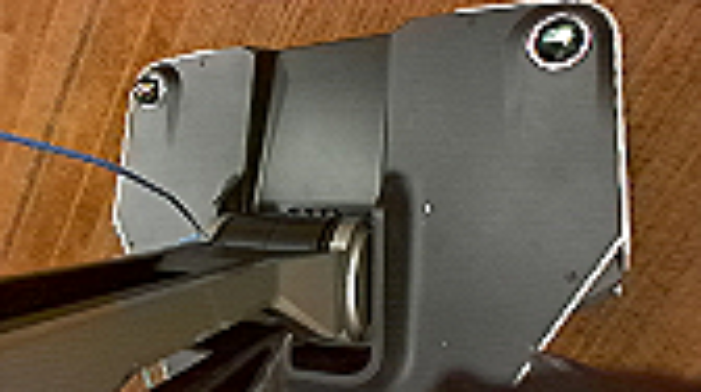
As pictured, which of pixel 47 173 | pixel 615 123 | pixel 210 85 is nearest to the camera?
pixel 615 123

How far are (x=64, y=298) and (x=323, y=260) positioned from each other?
17.6 cm

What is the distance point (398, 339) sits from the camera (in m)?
0.394

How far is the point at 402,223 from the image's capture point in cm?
40.8

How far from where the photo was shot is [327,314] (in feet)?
1.068

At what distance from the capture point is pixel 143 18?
2.988 ft

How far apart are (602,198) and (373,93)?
27.2cm

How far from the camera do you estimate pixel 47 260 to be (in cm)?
104.5

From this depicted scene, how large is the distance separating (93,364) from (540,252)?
36.5 centimetres

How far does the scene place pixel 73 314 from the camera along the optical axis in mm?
150

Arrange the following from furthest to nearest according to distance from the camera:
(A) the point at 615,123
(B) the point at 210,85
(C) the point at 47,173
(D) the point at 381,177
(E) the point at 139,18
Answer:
1. (C) the point at 47,173
2. (E) the point at 139,18
3. (B) the point at 210,85
4. (D) the point at 381,177
5. (A) the point at 615,123

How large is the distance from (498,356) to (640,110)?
452mm

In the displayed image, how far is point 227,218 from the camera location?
392 millimetres

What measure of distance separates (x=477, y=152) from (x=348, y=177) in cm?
15.8

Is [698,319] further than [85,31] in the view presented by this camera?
No

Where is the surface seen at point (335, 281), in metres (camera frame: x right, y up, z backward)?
(-0.012, -0.076, -0.333)

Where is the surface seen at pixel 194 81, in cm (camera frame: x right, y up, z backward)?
(-22.3, 16.5, -53.9)

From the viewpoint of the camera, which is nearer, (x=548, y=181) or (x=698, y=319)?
(x=548, y=181)

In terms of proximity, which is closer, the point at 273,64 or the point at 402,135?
the point at 402,135

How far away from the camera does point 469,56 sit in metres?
0.410

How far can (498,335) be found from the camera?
37.3 cm

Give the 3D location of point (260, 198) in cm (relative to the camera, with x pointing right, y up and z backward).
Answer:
(-12.2, -0.3, -51.6)

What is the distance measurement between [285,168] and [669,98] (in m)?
0.567
